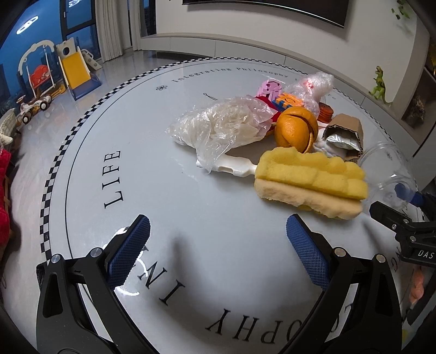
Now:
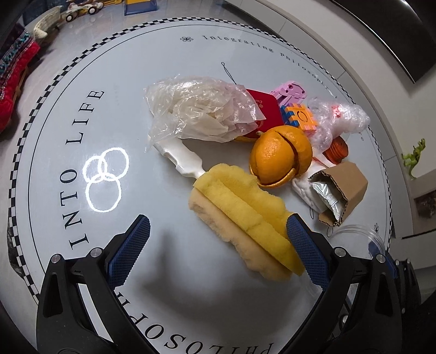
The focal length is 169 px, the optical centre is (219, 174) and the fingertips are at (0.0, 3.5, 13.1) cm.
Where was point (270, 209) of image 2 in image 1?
[318, 161]
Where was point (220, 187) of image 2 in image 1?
[275, 165]
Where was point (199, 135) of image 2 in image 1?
[245, 140]
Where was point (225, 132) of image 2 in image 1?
[257, 133]
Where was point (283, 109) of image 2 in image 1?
[274, 102]
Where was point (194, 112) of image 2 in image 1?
[233, 125]
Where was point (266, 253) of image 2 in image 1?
[333, 195]
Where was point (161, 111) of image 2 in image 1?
[203, 137]
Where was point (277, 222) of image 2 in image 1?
[328, 167]
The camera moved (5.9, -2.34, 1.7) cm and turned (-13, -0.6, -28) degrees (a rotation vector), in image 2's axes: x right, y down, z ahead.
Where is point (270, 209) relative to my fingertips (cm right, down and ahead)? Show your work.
In image 1: (318, 161)
Lens distortion: too large to triangulate
Depth by eye ≈ 12.9 cm
Right of the camera ≈ 4.1 cm
Down from the camera ≈ 2.8 cm
Offset = (right, down, depth) − fingertips = (4.1, 2.8, 12.9) − (0.0, 3.5, 13.1) = (4.1, -0.7, -0.2) cm
Is that point where the fingertips would close? maybe
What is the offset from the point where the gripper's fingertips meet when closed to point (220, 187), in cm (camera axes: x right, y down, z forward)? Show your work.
In image 1: (275, 165)
Lens distortion: small
Without the rotation = (275, 165) rotated by (13, 0.6, 28) degrees = (285, 156)
Disparity in x = 285 − 220 = 65 px
Pixels from centre = 285 − 219 = 66 px
Depth = (focal length × move right − pixels from centre × move ahead) ÷ disparity = (169 × 5.9 − 66 × 1.7) ÷ 65 = (997.1 − 112.2) ÷ 65 = 884.9 ÷ 65 = 13.6 cm
Right of the camera = (x − centre x) × depth ÷ focal length = (220 − 219) × 13.6 ÷ 169 = 0.1 cm
Down from the camera = (y − centre y) × depth ÷ focal length = (187 − 174) × 13.6 ÷ 169 = 1.0 cm
Offset = (right, down, depth) − fingertips = (0.1, 1.0, 13.6) − (0.0, 3.5, 13.1) = (0.1, -2.5, 0.5) cm
Is that point where the fingertips would close? no
